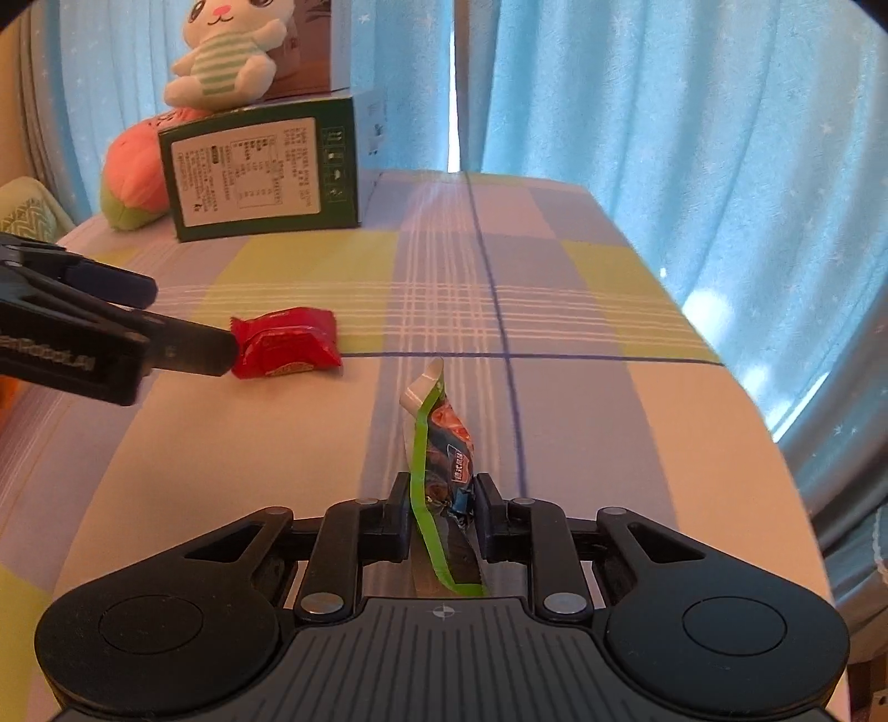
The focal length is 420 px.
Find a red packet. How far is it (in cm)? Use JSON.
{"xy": [294, 339], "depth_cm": 21.4}
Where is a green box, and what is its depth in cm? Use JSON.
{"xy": [294, 164], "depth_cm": 32.0}
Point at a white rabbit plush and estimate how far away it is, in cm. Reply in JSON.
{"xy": [226, 71], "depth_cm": 26.7}
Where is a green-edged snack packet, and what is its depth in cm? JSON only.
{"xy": [436, 437], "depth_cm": 13.9}
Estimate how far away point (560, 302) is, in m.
0.290
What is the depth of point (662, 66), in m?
0.402
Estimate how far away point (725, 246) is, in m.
0.559
